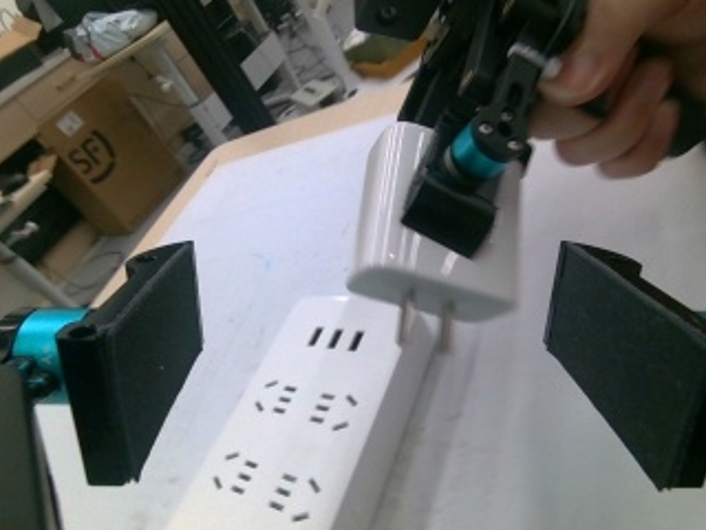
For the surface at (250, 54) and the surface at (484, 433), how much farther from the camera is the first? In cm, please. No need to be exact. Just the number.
222
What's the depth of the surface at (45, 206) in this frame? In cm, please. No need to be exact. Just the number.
232
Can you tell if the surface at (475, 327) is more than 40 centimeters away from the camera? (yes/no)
No.
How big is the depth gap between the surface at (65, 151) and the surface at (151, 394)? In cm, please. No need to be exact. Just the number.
209
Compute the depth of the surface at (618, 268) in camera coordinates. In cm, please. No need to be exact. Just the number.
9
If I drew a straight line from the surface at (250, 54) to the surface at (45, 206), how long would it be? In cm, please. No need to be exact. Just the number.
129
